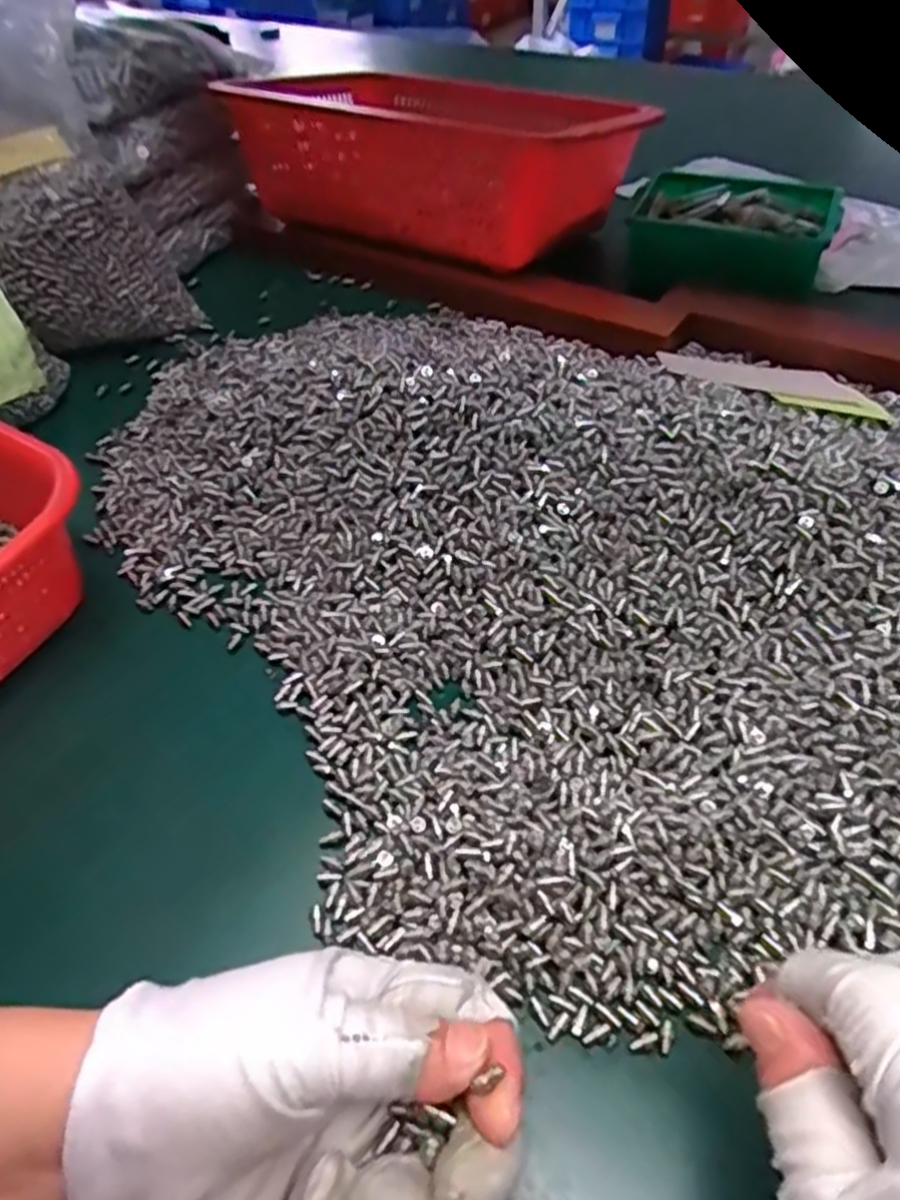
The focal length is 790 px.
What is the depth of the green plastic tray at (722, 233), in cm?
61.3
